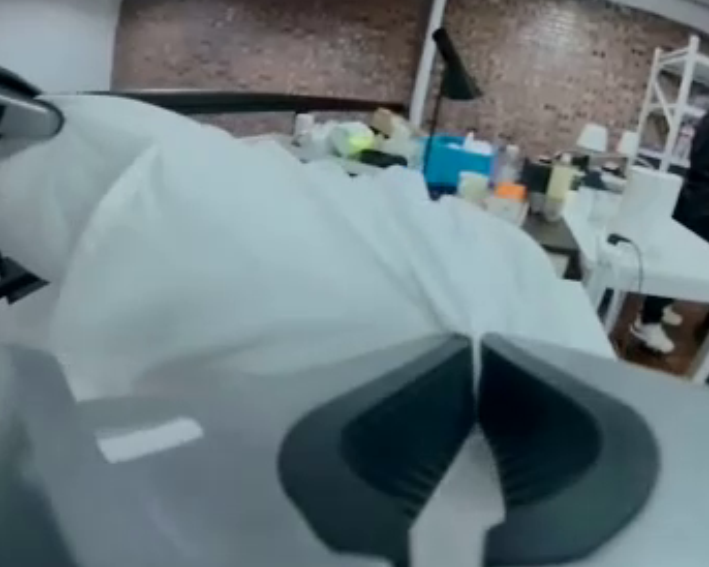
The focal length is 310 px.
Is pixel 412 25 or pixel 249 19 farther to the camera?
pixel 249 19

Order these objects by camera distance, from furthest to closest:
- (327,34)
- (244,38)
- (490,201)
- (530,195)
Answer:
(244,38) > (327,34) > (530,195) > (490,201)

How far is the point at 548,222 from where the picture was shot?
0.791 m

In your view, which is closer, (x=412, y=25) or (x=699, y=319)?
(x=699, y=319)

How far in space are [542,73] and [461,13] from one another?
3.143 feet

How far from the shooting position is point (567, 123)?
6.629 ft

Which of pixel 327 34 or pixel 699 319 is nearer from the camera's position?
pixel 699 319

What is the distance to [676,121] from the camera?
3.821 ft

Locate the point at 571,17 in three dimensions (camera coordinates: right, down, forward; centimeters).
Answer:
(171.1, -222.9, 153.5)

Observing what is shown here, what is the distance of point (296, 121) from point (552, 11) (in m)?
2.543

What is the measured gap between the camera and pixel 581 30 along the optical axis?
154.7 centimetres

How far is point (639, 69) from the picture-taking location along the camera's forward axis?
1454 mm

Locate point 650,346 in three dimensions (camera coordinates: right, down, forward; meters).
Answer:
(1.498, 0.476, 1.227)

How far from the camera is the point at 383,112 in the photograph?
44.78 inches

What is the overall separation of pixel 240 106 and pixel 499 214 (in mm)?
1040

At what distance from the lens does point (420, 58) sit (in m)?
2.353

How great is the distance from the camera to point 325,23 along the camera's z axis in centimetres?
258.2

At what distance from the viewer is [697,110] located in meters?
1.058

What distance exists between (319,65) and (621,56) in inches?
119.26

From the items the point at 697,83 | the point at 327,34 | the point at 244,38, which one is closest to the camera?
the point at 697,83

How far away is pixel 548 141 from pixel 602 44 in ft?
3.494

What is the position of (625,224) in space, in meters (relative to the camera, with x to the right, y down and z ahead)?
(0.698, -0.113, 0.604)

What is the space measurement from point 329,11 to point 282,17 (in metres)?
0.616
